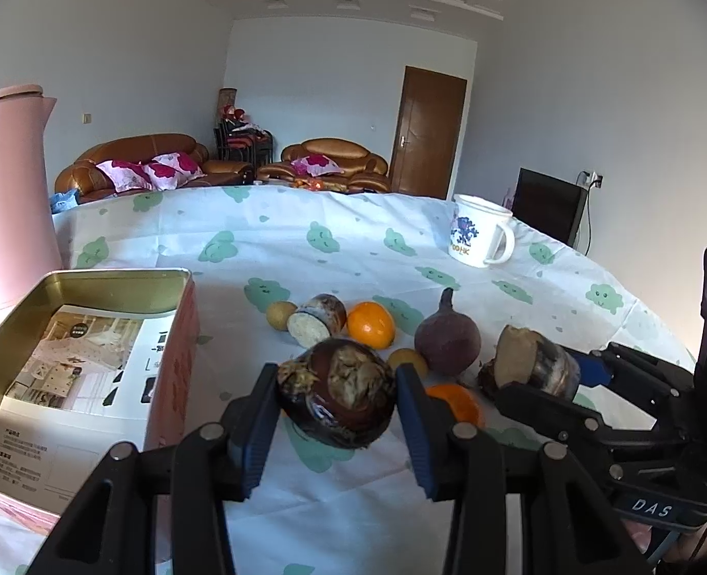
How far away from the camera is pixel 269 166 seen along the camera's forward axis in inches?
134.19

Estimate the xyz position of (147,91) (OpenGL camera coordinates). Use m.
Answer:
(-2.122, 2.083, -2.273)

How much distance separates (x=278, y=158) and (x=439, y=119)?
93.72 inches

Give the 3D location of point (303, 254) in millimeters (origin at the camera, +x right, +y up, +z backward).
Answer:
(-63, 42, -393)

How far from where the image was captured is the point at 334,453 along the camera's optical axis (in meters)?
0.156

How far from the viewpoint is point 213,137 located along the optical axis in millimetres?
3803

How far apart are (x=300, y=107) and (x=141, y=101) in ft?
7.278

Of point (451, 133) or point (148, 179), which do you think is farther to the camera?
point (451, 133)

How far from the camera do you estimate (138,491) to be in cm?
5.1

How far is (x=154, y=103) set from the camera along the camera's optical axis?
2.450 meters

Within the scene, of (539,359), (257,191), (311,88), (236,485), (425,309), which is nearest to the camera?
(236,485)

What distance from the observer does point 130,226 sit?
32.8 cm

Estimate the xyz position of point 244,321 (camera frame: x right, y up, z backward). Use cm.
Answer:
(-9.1, -2.8, -25.1)

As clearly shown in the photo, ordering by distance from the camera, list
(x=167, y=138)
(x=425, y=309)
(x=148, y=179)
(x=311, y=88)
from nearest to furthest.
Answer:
(x=425, y=309) → (x=148, y=179) → (x=167, y=138) → (x=311, y=88)

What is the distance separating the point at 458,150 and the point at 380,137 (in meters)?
1.138

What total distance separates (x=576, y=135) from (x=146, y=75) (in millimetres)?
3836

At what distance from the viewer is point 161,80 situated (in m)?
2.416

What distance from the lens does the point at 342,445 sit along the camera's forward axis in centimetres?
10.0

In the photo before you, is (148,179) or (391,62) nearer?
(148,179)

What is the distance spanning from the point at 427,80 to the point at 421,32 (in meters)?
0.795

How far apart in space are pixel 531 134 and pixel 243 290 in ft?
9.053

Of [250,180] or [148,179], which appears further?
[250,180]

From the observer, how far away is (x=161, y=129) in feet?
8.939
